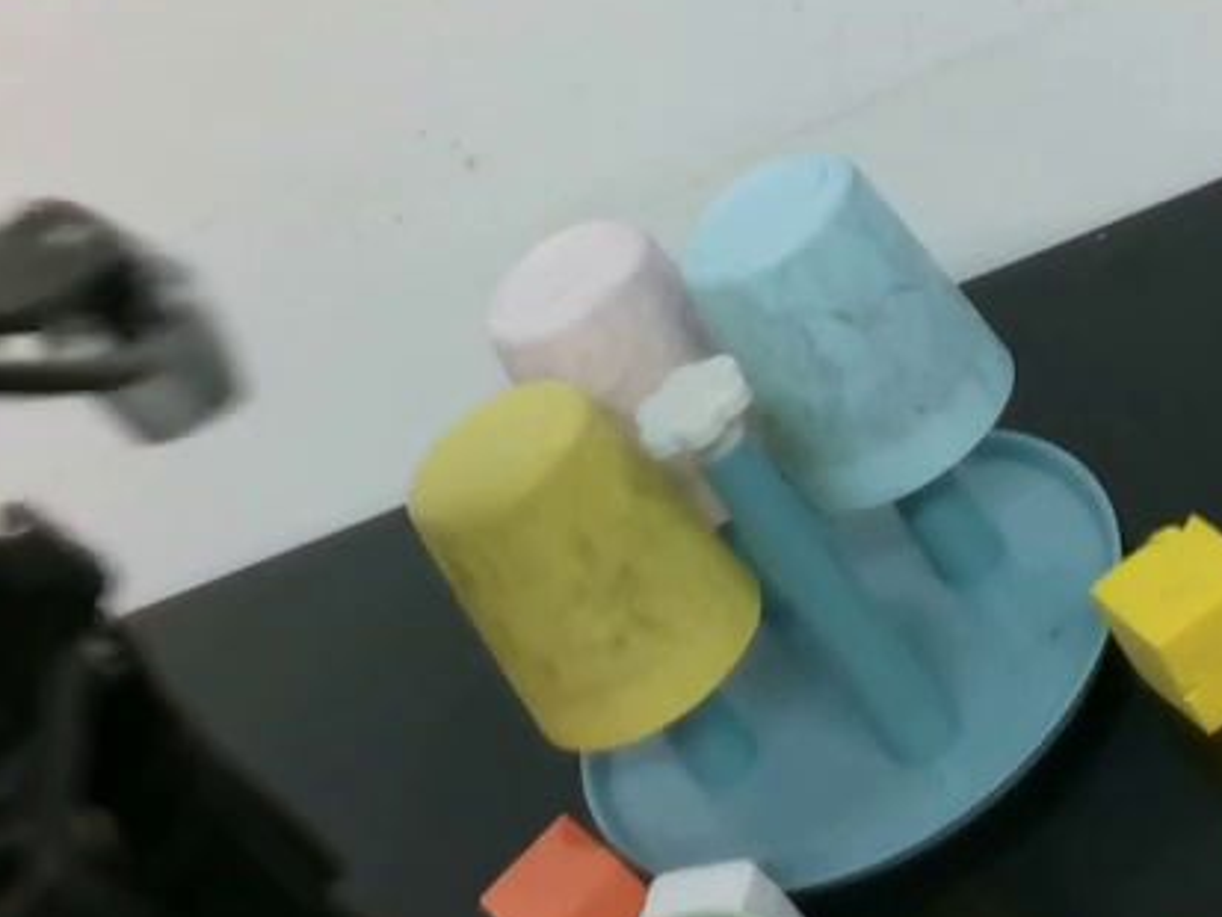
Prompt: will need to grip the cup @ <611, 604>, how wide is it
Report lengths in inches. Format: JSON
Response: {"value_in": 2.1}

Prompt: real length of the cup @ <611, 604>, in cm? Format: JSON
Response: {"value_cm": 8.3}

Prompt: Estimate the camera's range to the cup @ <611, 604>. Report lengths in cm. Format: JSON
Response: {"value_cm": 39.1}

